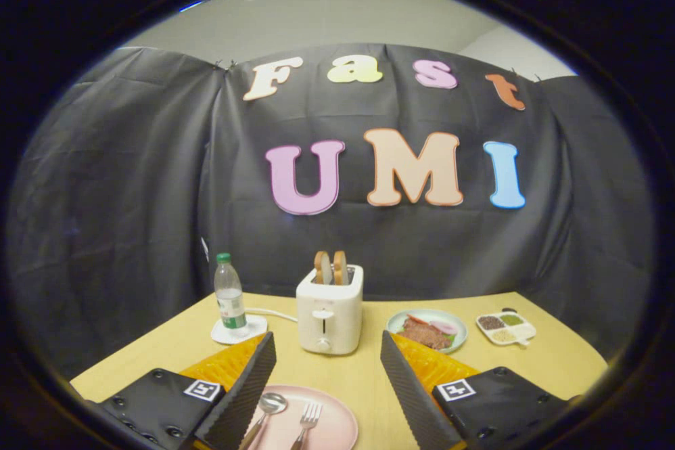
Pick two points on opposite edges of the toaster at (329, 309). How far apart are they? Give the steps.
True size ≈ 12.3 cm
Opposite edges: (297, 309), (361, 309)
Apparent size = 361 - 297 = 64 px
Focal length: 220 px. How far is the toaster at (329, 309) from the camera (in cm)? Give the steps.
Distance from the camera = focal length · true size / apparent size = 220 · 12.3 / 64 = 42.3 cm
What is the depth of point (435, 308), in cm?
60.9
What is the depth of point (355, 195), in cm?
73.2
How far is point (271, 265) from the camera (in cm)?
82.1
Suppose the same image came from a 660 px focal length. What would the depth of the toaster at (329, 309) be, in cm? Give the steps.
Distance from the camera = focal length · true size / apparent size = 660 · 12.3 / 64 = 126.8 cm
